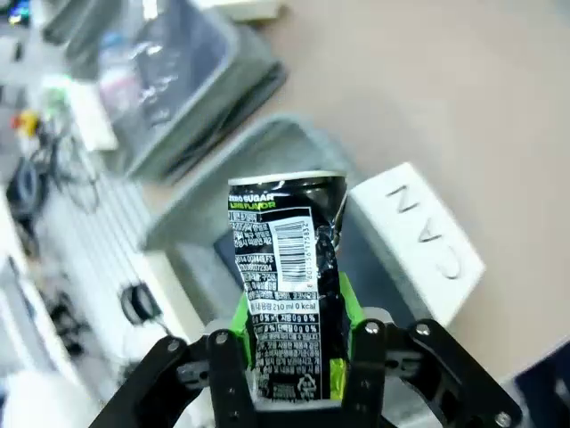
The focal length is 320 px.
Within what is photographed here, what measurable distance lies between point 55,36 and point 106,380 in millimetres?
798

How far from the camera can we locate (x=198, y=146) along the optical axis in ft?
1.172

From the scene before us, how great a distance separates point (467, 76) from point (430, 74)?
41 mm

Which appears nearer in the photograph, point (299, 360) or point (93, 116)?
point (299, 360)

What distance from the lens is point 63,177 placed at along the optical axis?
2.300ft

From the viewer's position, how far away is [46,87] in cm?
58.7

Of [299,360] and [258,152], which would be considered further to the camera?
[258,152]

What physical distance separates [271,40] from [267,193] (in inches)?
12.16

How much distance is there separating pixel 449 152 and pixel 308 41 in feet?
0.658

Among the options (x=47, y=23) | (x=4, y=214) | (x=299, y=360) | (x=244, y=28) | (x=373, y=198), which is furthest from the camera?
(x=4, y=214)

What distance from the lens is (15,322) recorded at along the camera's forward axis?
700 millimetres

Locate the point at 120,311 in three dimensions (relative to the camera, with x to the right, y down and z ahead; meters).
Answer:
(-0.379, 0.212, 0.669)

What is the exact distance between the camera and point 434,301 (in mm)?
217

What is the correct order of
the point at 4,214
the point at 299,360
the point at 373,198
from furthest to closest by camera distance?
the point at 4,214
the point at 373,198
the point at 299,360

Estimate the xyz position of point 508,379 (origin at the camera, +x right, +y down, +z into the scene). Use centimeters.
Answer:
(26.5, 18.9, 28.7)

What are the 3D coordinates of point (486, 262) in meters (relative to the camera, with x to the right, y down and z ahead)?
(0.211, 0.045, 0.293)

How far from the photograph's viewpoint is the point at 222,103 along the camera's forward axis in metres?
0.310

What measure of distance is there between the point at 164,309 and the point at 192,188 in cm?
12.5

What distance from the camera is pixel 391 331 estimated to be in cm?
11.0

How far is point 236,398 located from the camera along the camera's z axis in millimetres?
80

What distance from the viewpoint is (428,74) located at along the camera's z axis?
0.976 feet

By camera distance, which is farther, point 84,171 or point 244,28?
point 84,171

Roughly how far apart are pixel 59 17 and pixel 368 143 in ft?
1.642
